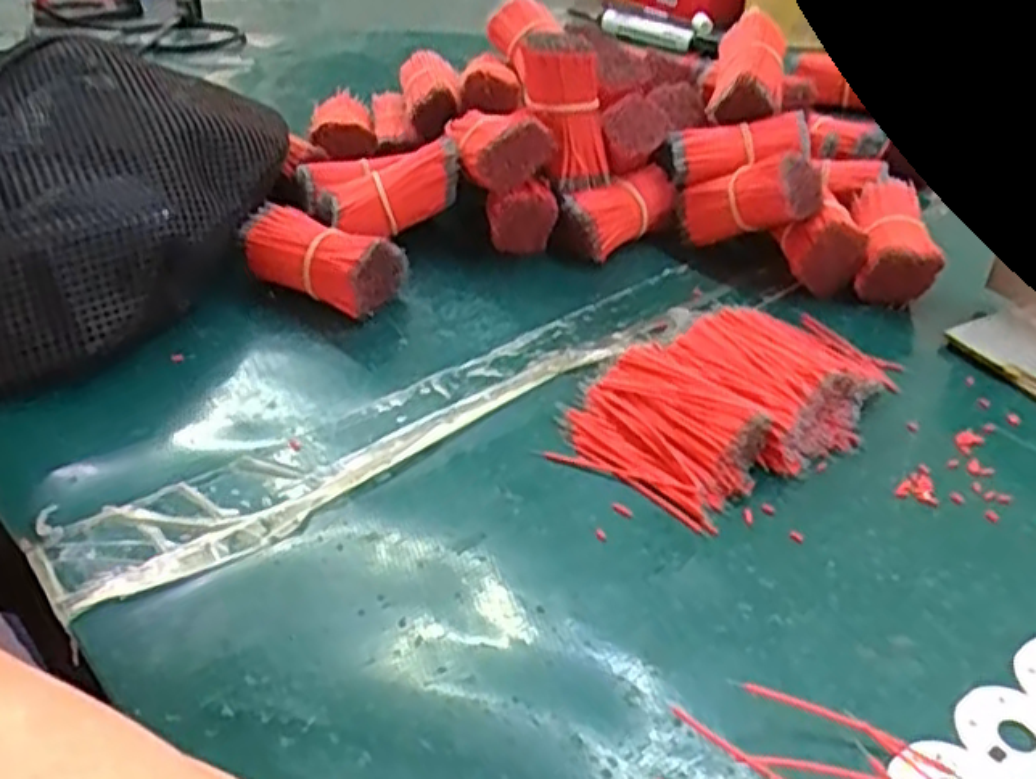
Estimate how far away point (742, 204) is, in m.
0.444
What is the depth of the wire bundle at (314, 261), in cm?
42.6
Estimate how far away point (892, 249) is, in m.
0.442
